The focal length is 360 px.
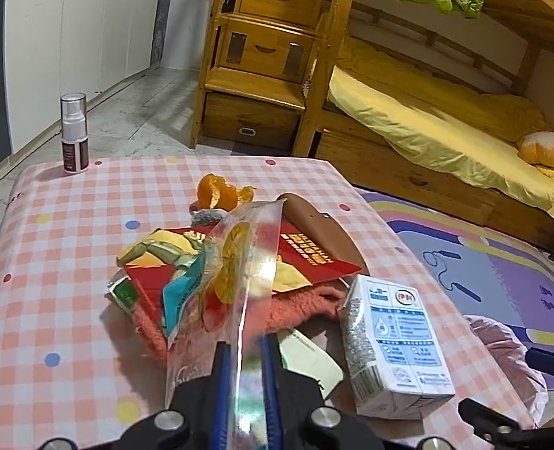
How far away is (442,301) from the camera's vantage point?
355 millimetres

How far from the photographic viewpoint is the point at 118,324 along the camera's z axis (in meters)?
0.235

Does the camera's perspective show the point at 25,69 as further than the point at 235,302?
Yes

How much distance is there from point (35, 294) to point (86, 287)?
0.045 meters

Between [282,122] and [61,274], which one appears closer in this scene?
[61,274]

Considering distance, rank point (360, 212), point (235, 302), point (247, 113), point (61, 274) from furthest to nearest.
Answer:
point (247, 113), point (360, 212), point (61, 274), point (235, 302)

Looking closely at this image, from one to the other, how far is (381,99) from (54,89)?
136.2cm

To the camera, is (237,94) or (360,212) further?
(237,94)

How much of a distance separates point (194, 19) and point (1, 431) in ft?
9.253

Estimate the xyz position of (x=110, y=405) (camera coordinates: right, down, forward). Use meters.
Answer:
(-0.103, 0.111, 0.184)

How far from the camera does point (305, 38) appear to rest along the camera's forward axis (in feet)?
4.923

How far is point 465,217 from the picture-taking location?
156.8cm

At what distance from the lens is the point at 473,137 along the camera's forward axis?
1674 mm

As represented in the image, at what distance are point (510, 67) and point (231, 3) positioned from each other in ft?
7.645

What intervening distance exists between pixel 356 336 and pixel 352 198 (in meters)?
0.274

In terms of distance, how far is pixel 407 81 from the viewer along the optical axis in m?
2.155

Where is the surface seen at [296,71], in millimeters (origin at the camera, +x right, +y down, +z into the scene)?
(102, -728, 1589)

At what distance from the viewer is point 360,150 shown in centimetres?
142.1

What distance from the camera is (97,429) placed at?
0.169m

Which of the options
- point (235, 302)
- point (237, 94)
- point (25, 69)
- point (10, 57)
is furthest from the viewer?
point (237, 94)

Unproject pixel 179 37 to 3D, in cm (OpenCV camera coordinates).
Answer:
(-70.6, -146.8, 242.2)

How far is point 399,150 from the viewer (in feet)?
4.571

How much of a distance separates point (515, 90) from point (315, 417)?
344.8 cm
